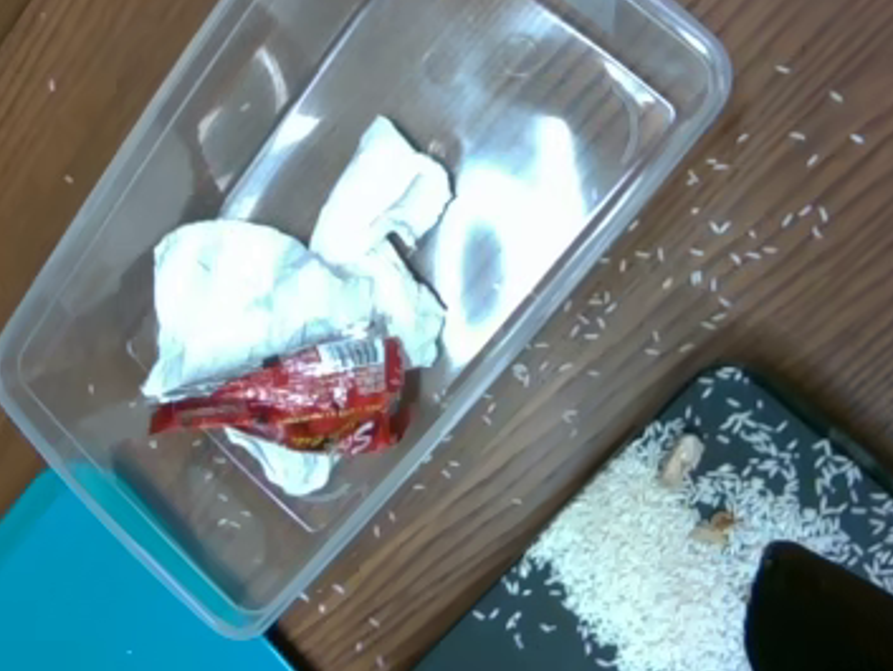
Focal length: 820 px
the red wrapper forward separation from the gripper tips along the tool axis:
281 millimetres
gripper lateral delta to the red wrapper:
22 millimetres left
